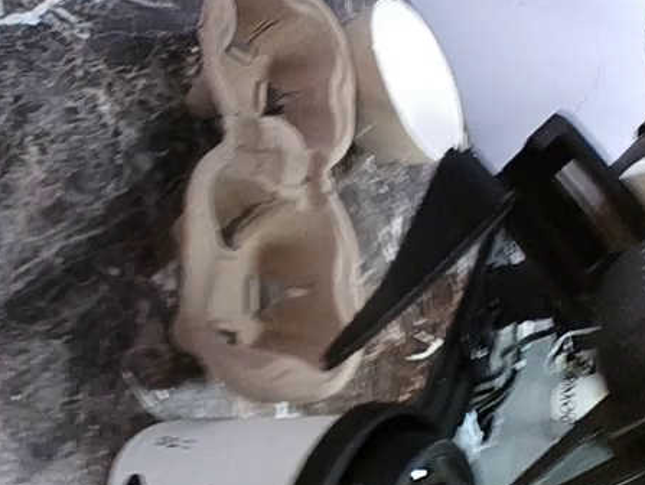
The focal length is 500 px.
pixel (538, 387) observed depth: 638 mm
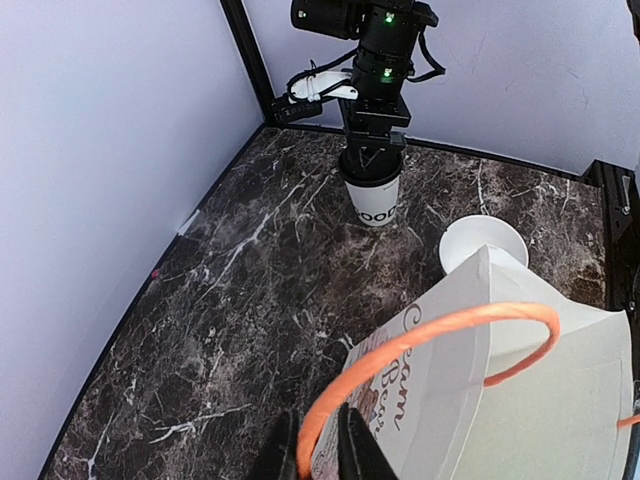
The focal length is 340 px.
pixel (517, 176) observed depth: 514 mm
